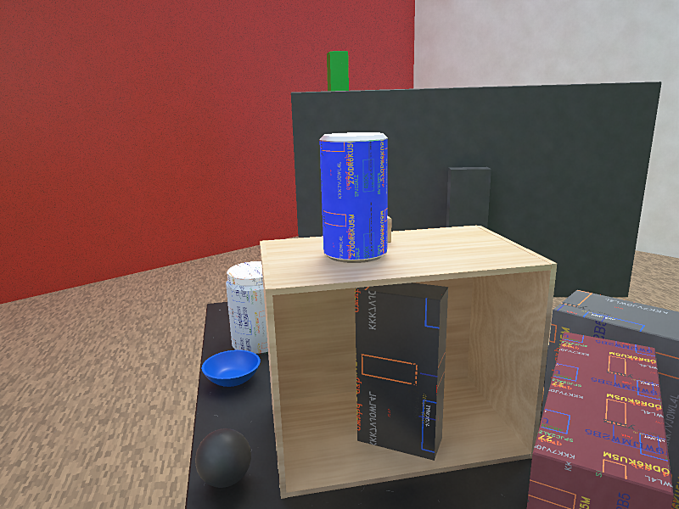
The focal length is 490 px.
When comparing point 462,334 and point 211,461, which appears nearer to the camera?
point 211,461

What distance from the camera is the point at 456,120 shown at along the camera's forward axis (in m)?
0.686

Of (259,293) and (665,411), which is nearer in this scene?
(665,411)

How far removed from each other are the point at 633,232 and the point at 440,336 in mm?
421

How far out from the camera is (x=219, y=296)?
271.1 cm

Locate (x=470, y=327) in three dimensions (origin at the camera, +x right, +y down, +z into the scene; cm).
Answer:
(17.5, 9.8, 65.0)

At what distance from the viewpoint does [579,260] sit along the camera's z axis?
2.405ft

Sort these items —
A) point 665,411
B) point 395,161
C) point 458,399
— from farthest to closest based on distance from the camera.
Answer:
point 395,161
point 458,399
point 665,411

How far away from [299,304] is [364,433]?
168mm

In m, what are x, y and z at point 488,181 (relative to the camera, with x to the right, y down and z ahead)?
(0.209, -0.102, 0.682)

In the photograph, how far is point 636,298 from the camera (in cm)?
253.7

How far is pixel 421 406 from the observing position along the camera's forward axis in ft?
1.652

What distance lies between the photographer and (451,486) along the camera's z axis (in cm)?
48.9

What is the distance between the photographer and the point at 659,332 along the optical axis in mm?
379

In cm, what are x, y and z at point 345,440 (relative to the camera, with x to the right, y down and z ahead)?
(0.7, 21.1, 55.1)

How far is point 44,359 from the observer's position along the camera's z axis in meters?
2.066

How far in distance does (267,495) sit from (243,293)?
12.21 inches

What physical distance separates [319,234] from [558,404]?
1.636 feet

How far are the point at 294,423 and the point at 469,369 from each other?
249mm

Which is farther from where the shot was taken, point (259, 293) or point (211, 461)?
point (259, 293)

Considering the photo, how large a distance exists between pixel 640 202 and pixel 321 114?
47.8 cm

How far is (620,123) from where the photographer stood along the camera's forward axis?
67.3 centimetres

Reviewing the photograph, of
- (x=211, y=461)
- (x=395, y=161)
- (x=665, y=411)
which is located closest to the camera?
(x=665, y=411)
